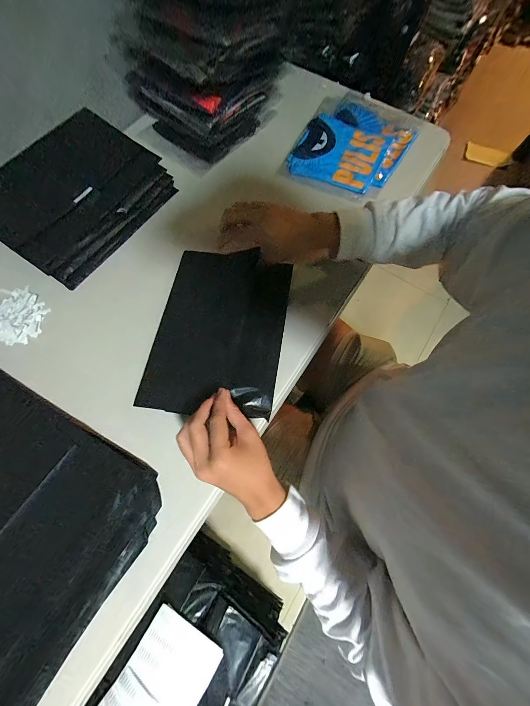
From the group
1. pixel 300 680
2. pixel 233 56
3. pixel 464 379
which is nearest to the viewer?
pixel 464 379

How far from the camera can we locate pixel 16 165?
0.394 meters

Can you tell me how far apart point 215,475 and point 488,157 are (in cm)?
269.7

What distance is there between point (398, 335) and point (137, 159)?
4.448 ft

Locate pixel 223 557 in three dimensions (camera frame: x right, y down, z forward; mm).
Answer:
(-145, 712, 909)

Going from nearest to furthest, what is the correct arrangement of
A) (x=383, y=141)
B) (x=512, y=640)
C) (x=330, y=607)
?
(x=512, y=640)
(x=330, y=607)
(x=383, y=141)

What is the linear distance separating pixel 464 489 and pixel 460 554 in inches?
1.66

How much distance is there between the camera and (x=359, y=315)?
138.6 cm

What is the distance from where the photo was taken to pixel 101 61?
18.42 inches

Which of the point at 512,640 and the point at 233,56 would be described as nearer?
the point at 512,640

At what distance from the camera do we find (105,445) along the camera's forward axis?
0.351 metres

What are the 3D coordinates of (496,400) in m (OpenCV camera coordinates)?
(0.179, 0.037, 0.202)

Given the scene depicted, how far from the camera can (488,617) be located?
154mm

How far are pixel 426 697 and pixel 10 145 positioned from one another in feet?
2.950

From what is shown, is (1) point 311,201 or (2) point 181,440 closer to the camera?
(2) point 181,440

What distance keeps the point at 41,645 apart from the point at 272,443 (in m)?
0.398

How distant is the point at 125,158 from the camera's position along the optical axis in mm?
458

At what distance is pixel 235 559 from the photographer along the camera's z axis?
93.0cm

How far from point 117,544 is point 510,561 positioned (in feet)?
1.233

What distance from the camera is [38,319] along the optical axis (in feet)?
1.397

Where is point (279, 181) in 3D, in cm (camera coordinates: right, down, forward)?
(3.0, -34.5, 52.6)

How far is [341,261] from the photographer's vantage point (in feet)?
1.437

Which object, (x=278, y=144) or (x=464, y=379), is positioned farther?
(x=278, y=144)
